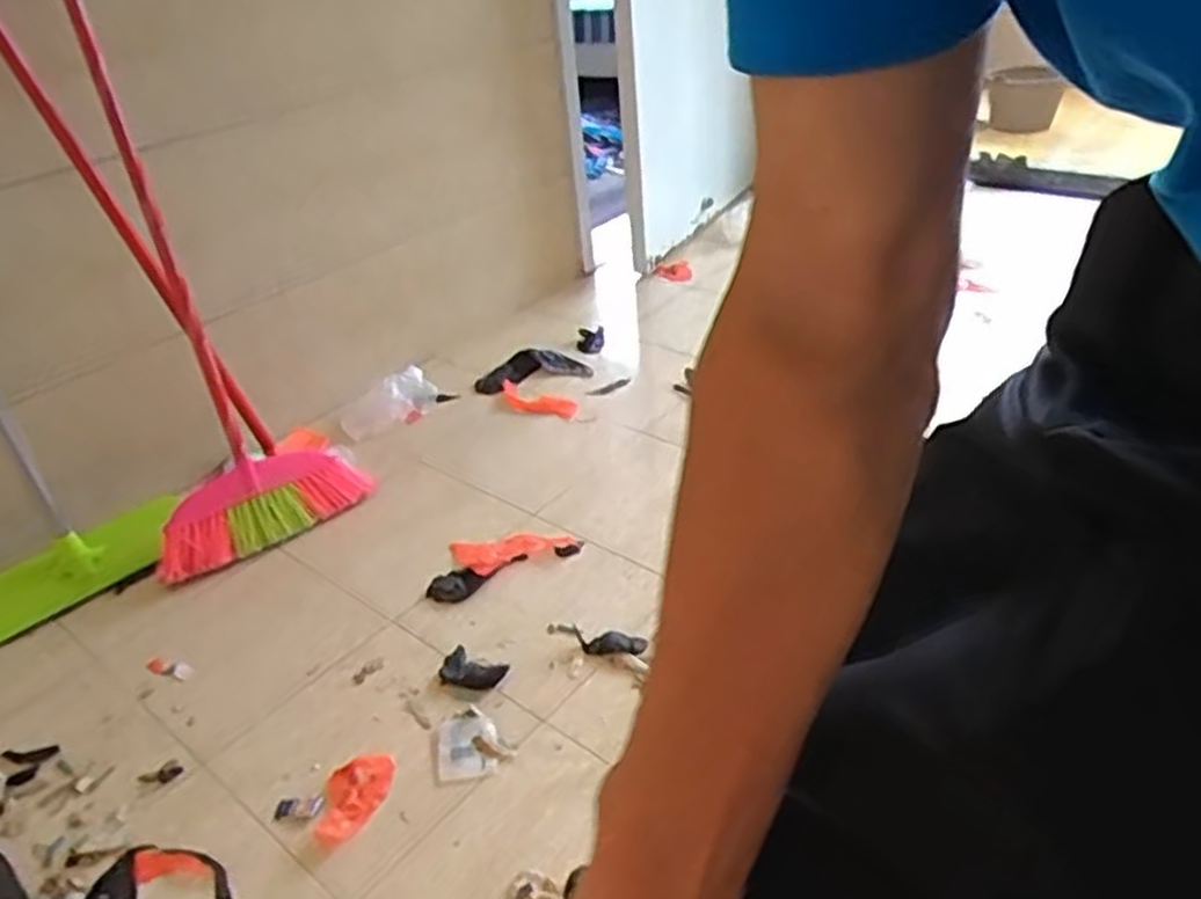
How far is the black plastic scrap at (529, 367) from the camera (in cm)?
183.5
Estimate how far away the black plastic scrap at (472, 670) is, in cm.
113.0
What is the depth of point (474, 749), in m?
1.032
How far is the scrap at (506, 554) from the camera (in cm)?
132.3
